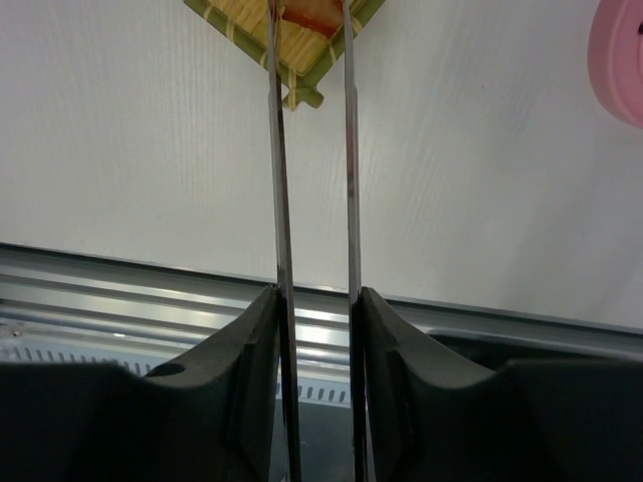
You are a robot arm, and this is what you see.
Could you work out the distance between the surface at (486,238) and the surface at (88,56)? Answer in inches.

Approx. 11.6 inches.

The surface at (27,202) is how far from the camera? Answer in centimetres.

Approx. 29.7 centimetres.

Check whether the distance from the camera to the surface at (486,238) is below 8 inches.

No.

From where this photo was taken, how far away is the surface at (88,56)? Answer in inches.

Approx. 9.4 inches.

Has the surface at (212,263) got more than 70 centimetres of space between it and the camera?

No.

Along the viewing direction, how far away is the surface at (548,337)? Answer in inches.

Approx. 13.6 inches.

